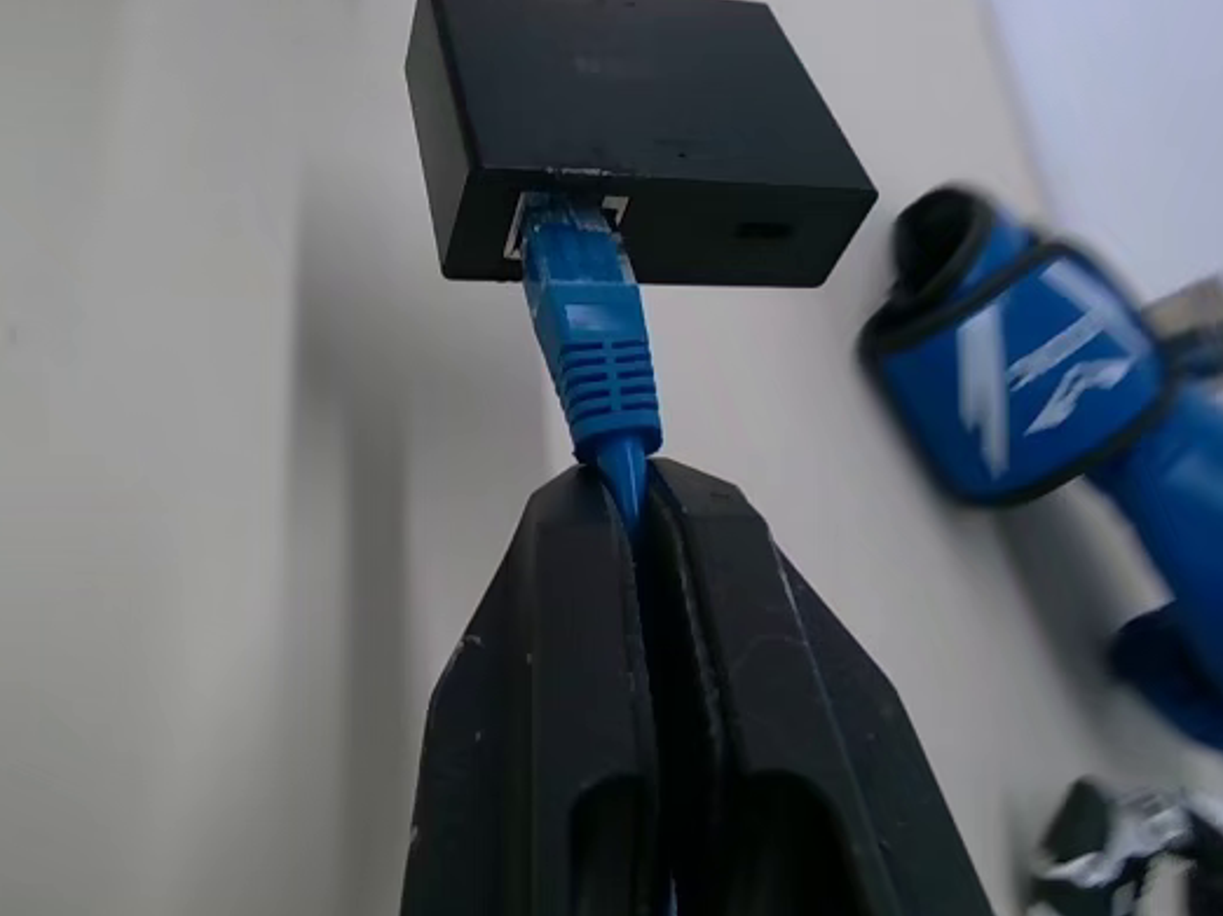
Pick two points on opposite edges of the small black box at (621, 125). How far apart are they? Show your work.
True size ≈ 5.9 cm
Opposite edges: (416, 121), (840, 130)
Apparent size = √((840 - 416)² + (130 - 121)²) = 424 px
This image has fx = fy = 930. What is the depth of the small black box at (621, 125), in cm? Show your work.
Distance from the camera = focal length · true size / apparent size = 930 · 5.9 / 424 = 12.9 cm
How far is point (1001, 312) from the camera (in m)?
0.28
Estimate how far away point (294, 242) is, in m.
0.17
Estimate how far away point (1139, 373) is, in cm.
27.8
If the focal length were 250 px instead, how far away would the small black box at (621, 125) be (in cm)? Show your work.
Distance from the camera = focal length · true size / apparent size = 250 · 5.9 / 424 = 3.5 cm
